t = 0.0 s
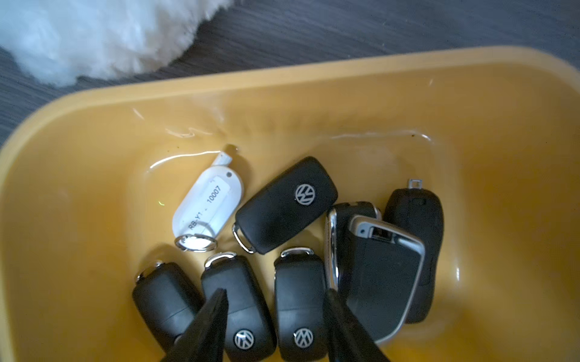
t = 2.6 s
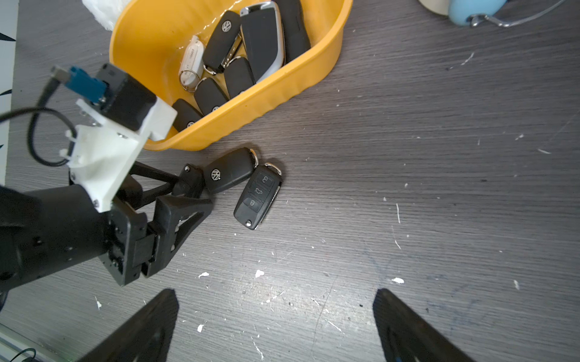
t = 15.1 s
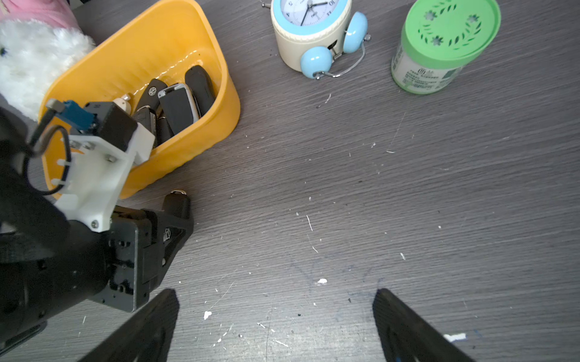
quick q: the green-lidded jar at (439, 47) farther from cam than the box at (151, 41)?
No
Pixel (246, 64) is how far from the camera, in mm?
That's 272 mm.
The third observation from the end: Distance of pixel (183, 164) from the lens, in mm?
Looks like 134 mm.
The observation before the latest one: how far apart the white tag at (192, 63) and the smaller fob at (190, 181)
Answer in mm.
approx 134 mm
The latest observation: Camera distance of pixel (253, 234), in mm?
Estimated at 236 mm.
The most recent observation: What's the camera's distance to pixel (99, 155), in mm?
Looks like 164 mm.
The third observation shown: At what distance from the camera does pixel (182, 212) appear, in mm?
I'd say 243 mm.
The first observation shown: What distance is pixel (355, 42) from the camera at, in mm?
133 mm or so.
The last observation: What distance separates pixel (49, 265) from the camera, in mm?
It's about 118 mm away.
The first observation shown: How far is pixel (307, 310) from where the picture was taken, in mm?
Around 120 mm.
